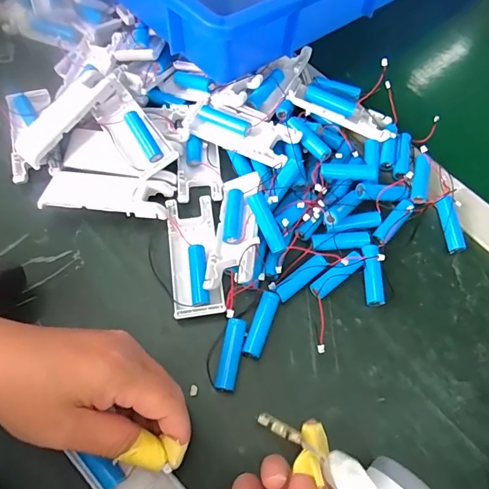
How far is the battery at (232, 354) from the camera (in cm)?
30.9
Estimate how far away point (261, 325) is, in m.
0.319
